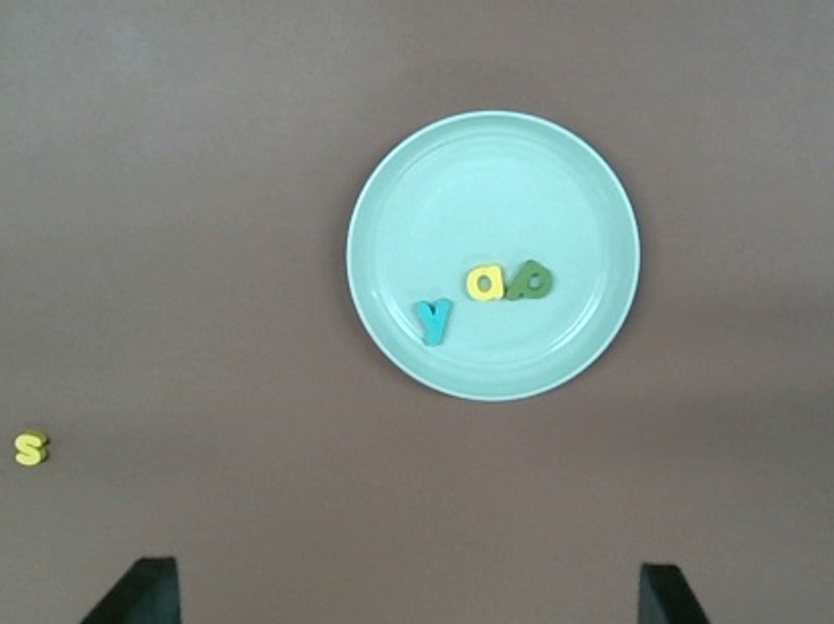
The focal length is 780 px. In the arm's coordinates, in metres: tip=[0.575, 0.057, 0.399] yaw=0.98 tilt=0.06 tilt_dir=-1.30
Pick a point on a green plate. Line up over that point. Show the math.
Green plate: pixel (564, 172)
Going straight down, the gripper lands at: (467, 291)
Error right in the image ~ 0.067 m
Error up in the image ~ 0.083 m
Image right, in the arm's axes = (cos(yaw), sin(yaw)) = (cos(0.98), sin(0.98)) = (0.557, 0.830)
Image up, in the arm's axes = (-sin(yaw), cos(yaw)) = (-0.830, 0.557)
Move = error right * image right + error up * image up = 0.067 * (0.557, 0.830) + 0.083 * (-0.830, 0.557) = (-0.032, 0.102) m
New position = tip + move = (0.575, 0.057) + (-0.032, 0.102) = (0.543, 0.159) m
Distance to move = sqrt((-0.032)**2 + 0.102**2) = 0.107 m
Lined up to begin with (within 0.02 m)? 0.107 >= 0.02, so no
